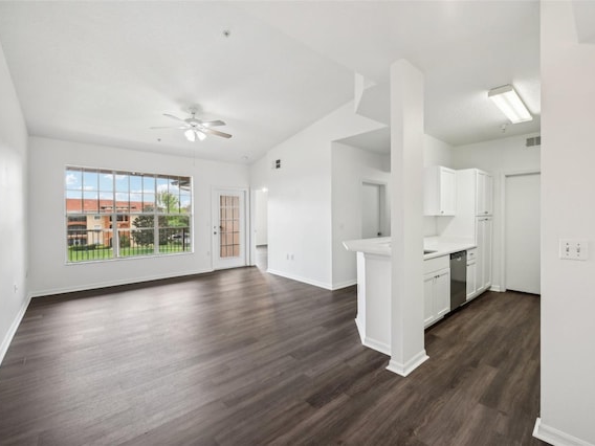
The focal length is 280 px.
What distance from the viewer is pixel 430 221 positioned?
499 cm

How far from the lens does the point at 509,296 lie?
14.8ft

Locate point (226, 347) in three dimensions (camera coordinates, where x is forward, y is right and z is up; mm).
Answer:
(2948, -733, -1295)

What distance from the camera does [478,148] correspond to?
509cm

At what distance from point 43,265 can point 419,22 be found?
6.47m

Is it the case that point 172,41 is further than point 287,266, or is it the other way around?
point 287,266

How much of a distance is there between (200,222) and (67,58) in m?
4.04

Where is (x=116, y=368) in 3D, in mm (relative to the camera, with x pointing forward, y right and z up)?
(2602, -1645, -1324)

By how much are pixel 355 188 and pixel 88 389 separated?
4751 mm

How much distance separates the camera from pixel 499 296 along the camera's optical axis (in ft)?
14.8

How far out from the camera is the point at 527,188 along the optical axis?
4.64 meters

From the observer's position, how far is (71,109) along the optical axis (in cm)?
417

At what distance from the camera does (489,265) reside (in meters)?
4.85

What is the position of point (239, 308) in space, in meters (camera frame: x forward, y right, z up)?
(4.17, -0.85, -1.26)

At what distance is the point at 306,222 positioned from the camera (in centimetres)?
568

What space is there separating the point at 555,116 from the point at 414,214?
1.16 m

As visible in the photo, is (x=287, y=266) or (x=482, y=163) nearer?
(x=482, y=163)

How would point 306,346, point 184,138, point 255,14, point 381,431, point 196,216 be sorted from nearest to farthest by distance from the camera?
point 381,431
point 255,14
point 306,346
point 184,138
point 196,216

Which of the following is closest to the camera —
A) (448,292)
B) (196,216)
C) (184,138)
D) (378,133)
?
(448,292)

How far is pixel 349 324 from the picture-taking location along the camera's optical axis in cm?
349

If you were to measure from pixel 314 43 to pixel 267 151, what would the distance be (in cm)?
441

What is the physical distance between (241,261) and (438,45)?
6.44 m

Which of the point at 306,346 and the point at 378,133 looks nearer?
the point at 306,346
